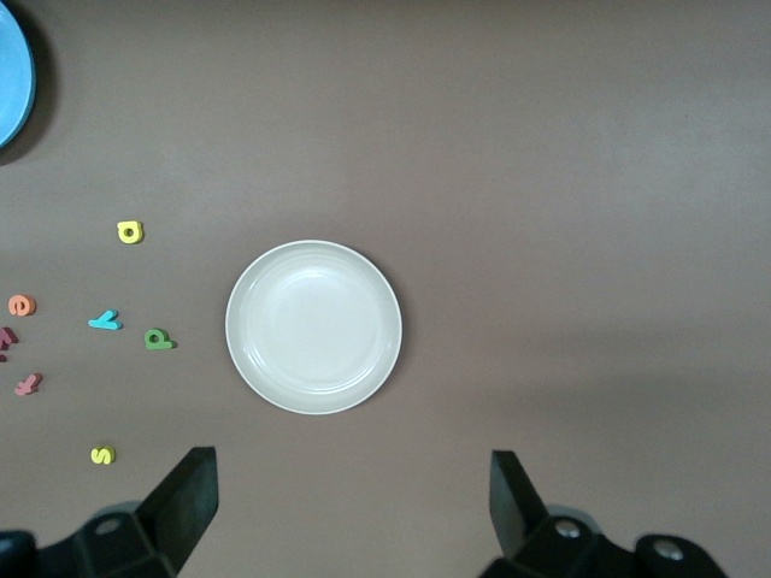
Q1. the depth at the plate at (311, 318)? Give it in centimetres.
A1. About 53.9 cm from the camera.

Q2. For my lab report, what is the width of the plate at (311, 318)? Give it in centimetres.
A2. Looks like 19.8 cm.

